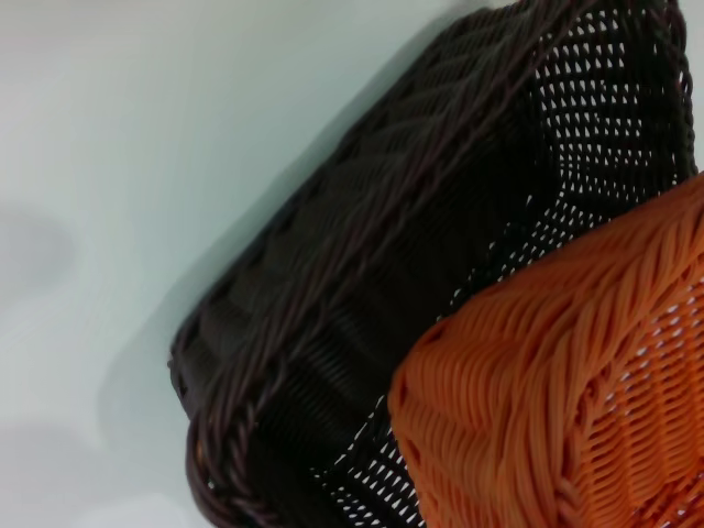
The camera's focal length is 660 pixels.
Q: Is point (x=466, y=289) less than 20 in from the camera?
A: Yes.
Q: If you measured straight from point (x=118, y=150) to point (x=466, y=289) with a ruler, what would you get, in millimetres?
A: 211 mm.
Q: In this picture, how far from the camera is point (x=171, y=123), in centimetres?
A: 25.9 cm.
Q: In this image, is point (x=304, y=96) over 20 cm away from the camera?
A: Yes.
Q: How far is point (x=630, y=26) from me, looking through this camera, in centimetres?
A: 31.0 cm.
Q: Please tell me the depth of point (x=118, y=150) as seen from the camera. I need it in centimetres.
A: 24.9 cm.
